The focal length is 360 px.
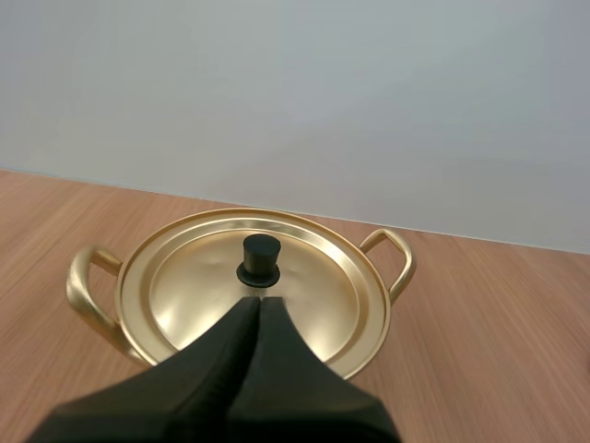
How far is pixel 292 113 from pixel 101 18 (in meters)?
0.195

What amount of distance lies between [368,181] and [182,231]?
0.243 m

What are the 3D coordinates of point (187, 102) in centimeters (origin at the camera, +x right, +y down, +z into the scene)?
(-11.7, -12.1, 36.8)

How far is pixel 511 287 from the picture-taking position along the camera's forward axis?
386mm

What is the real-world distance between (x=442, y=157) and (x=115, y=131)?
362mm

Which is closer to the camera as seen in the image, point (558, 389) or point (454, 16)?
point (558, 389)

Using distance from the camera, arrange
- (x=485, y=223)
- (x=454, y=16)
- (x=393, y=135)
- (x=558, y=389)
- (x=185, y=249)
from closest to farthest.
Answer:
(x=185, y=249) → (x=558, y=389) → (x=454, y=16) → (x=393, y=135) → (x=485, y=223)

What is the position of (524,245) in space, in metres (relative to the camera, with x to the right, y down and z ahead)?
(0.296, 0.034, 0.473)

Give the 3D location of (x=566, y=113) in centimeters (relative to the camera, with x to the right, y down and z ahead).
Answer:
(28.5, -11.4, 38.1)

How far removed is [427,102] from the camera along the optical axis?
37.1cm

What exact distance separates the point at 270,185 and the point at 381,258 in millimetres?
151

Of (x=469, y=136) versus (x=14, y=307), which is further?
(x=469, y=136)

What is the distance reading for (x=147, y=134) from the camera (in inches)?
15.21

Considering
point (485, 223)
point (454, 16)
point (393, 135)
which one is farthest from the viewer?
point (485, 223)

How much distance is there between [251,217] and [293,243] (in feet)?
0.125

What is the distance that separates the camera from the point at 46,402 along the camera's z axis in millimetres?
207

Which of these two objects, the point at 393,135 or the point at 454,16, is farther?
the point at 393,135

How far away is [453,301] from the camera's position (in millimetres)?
350

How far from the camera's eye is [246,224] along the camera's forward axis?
272 millimetres

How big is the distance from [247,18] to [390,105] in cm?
16.3

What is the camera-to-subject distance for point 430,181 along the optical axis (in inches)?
16.59

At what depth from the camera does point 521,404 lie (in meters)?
0.262

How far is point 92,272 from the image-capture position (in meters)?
0.297
